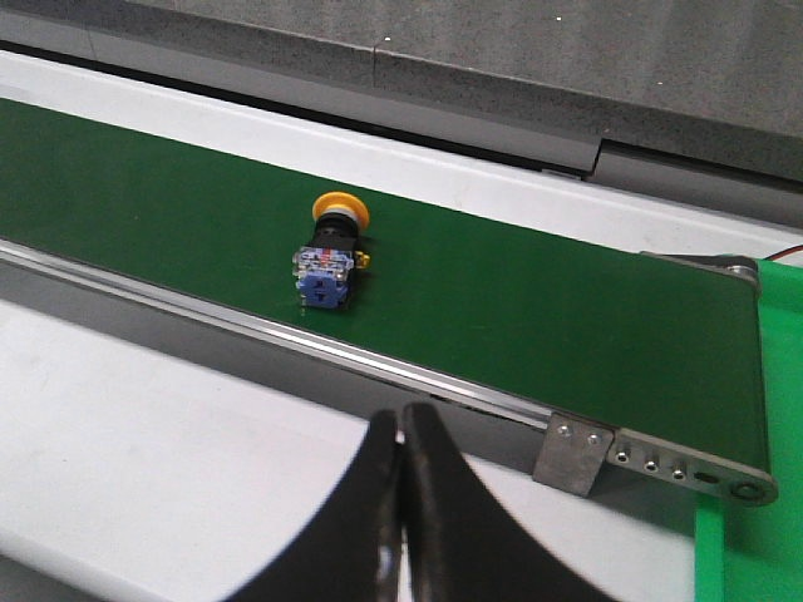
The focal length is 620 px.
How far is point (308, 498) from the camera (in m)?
0.36
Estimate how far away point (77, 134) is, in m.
0.50
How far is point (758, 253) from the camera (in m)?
0.54
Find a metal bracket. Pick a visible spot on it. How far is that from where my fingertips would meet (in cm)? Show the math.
Where the fingertips would meet: pixel (413, 455), depth ≈ 11.7 cm
Metal bracket: pixel (570, 460), depth ≈ 35.1 cm
Ahead = object depth - fingertip depth = 35.1 - 11.7 = 23.4 cm
Right of the fingertips ≈ 9.5 cm
Down from the fingertips ≈ 6.7 cm
Total distance = √(ahead² + right² + down²) = √(23.4² + 9.5² + 6.7²) = 26.1 cm
